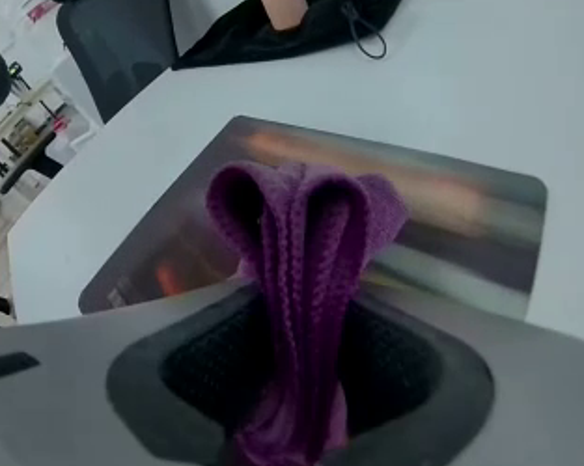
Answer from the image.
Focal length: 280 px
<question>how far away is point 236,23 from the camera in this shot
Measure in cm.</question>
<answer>36.6 centimeters.</answer>
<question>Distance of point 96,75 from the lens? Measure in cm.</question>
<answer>71.5 centimeters.</answer>
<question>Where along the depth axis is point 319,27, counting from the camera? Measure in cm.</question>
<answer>23.8 centimeters.</answer>
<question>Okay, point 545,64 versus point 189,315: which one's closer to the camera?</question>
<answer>Point 189,315.</answer>
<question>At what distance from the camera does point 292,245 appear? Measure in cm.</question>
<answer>8.9 centimeters.</answer>
